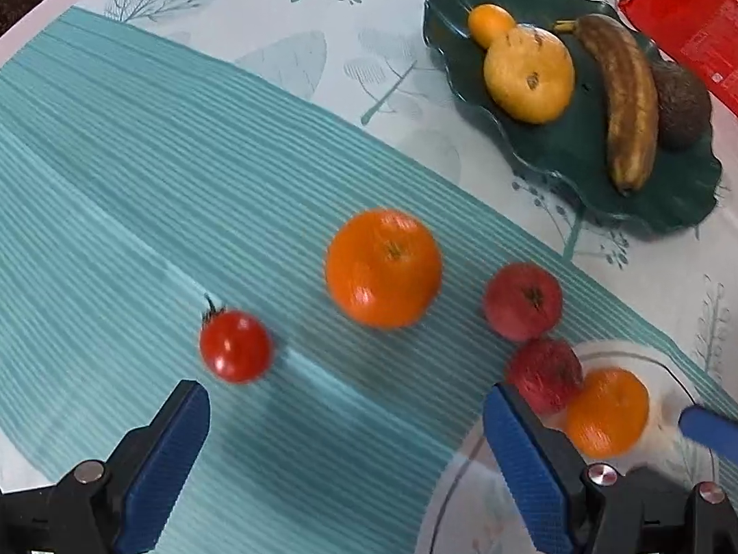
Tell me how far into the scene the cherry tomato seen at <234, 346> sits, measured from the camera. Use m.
0.15 m
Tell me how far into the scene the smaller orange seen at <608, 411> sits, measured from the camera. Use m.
0.14 m
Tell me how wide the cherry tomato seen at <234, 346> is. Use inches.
1 in
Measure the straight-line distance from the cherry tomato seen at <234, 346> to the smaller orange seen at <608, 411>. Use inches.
6 in
